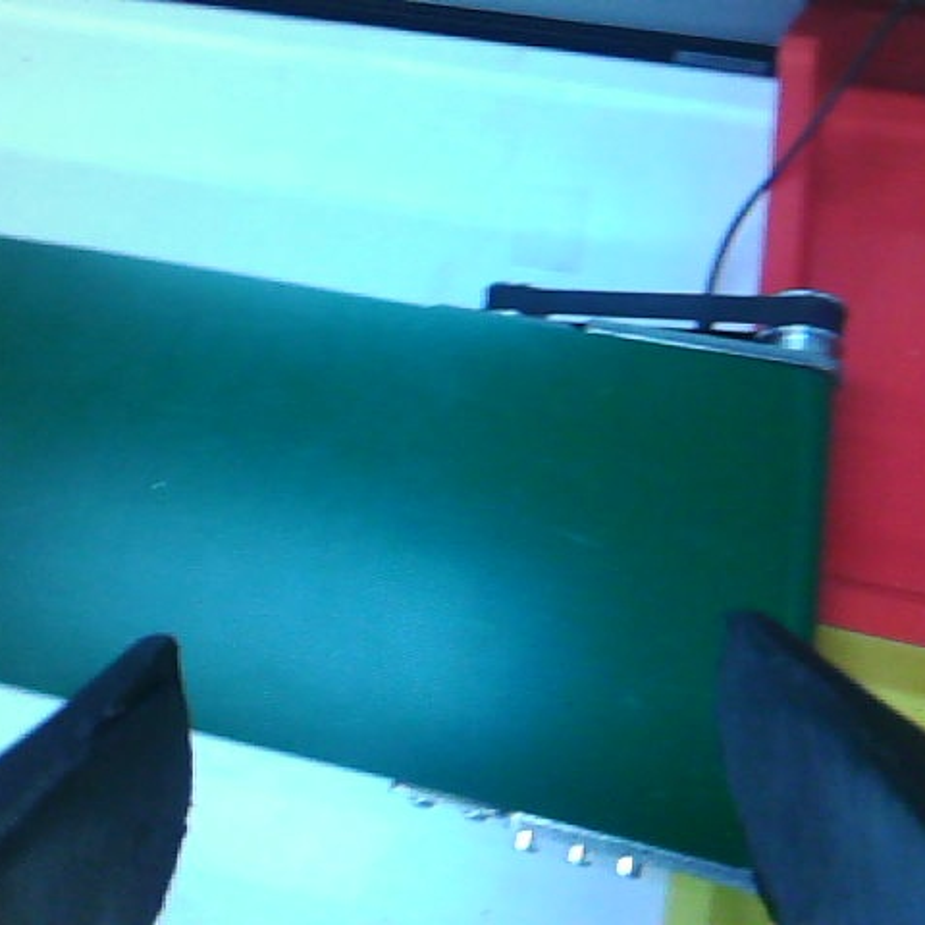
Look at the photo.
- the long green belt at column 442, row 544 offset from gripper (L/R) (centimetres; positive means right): -0.4
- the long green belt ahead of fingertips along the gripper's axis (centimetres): 15.9
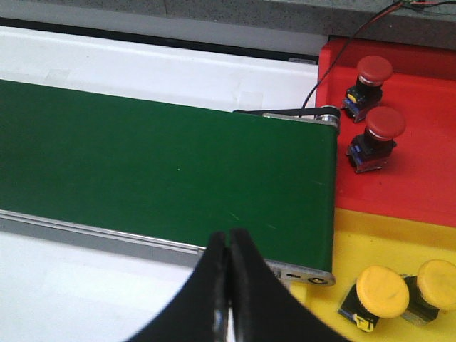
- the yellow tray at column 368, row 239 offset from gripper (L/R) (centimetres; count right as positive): +14.2
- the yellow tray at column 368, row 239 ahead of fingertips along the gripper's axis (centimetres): 21.6
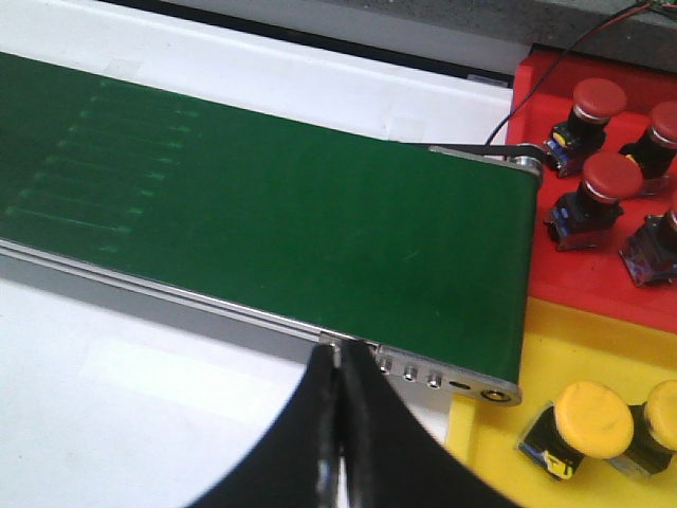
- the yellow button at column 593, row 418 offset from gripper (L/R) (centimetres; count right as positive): +12.5
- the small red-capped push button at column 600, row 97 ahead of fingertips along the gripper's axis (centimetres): 30.3
